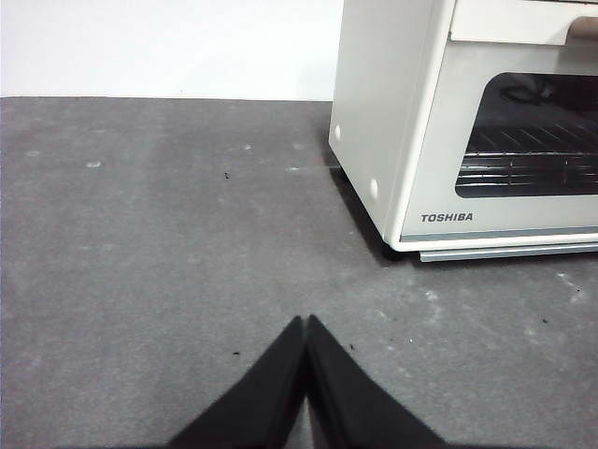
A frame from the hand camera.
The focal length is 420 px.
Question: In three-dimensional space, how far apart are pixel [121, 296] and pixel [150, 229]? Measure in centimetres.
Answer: 8.4 cm

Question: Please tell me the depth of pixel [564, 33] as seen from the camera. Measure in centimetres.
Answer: 24.9 cm

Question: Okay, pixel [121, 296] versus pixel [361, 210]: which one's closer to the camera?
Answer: Pixel [121, 296]

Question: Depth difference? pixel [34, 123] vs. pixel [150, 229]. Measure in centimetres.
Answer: 18.6 cm

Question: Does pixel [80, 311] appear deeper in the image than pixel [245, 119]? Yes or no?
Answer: No

